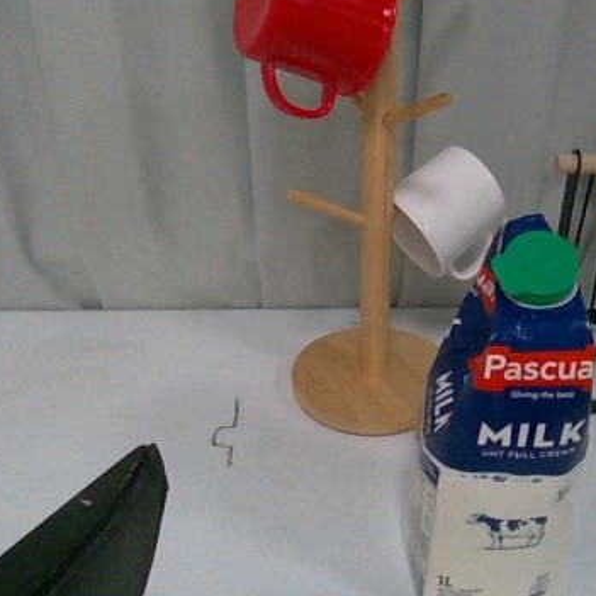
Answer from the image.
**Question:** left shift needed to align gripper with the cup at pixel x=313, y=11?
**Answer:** yep

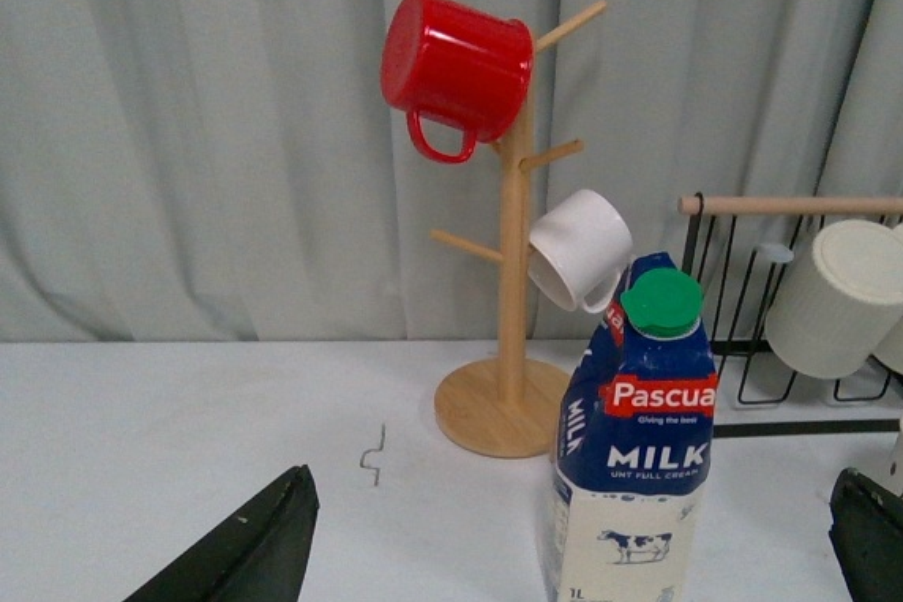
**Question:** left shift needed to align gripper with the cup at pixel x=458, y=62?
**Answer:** yep

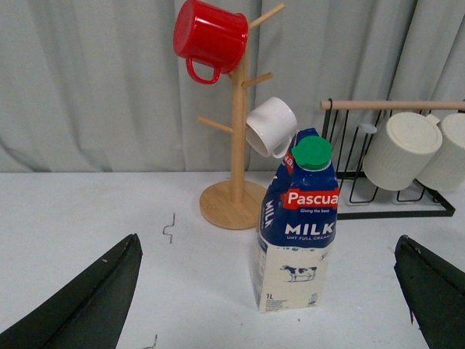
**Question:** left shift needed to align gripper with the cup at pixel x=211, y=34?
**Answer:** yep

